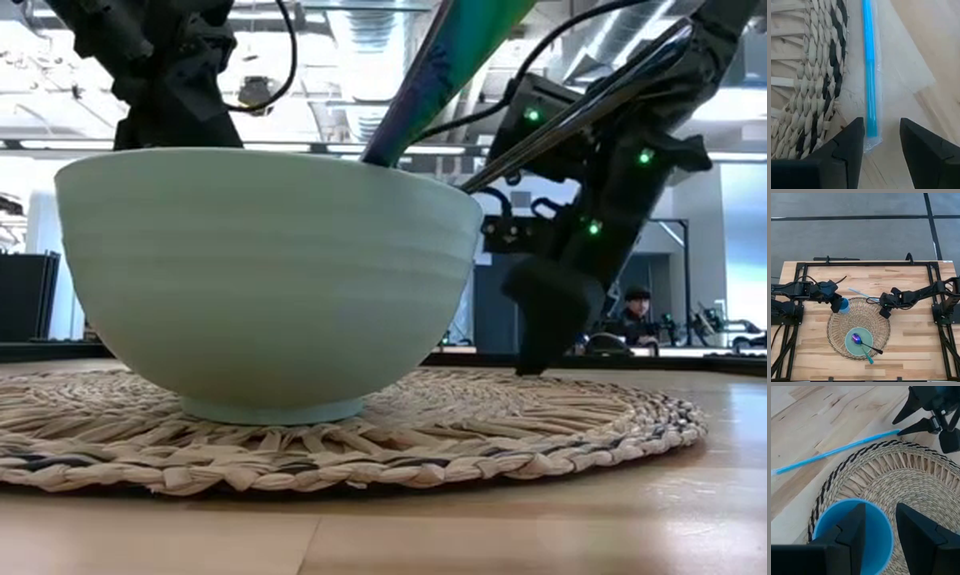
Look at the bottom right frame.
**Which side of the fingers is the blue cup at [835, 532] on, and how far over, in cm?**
2.2 to the left

